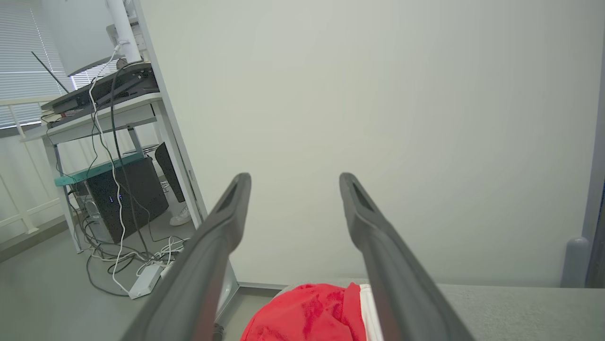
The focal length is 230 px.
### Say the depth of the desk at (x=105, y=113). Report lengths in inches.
About 35in.

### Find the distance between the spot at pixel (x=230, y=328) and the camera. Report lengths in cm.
The spot at pixel (x=230, y=328) sits about 74cm away.

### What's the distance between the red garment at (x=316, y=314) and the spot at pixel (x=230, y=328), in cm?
Around 63cm.

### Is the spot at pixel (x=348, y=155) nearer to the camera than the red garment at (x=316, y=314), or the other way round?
The red garment at (x=316, y=314) is nearer.

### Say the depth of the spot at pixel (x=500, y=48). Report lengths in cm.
It's about 41cm away.

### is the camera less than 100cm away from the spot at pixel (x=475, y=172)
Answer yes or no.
yes

